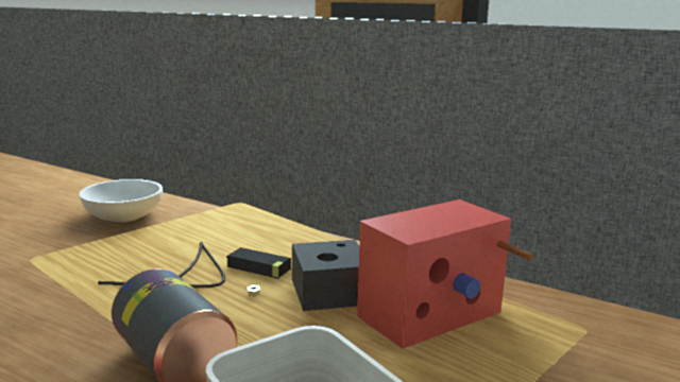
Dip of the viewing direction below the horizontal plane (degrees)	17
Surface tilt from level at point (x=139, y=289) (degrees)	29
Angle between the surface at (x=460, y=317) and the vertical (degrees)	0
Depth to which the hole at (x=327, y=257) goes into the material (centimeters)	0.8
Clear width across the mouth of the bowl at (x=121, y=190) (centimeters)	11.0
